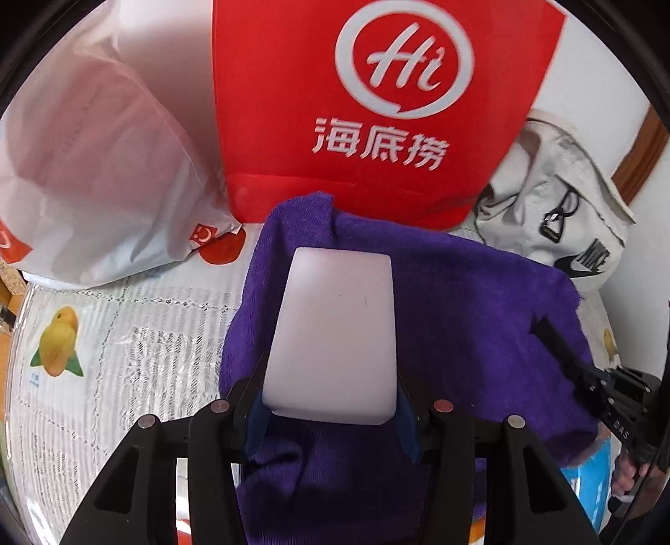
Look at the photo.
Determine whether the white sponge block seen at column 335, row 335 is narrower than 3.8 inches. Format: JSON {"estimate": true}
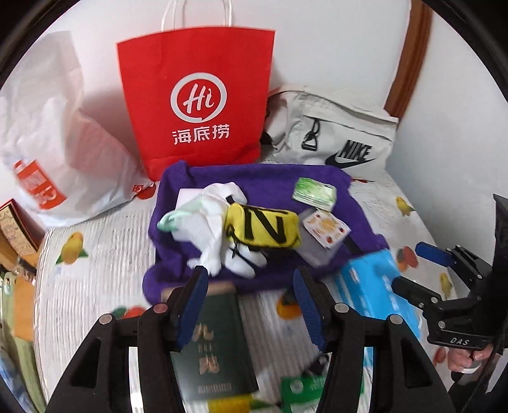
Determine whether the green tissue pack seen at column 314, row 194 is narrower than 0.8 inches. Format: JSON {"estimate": false}
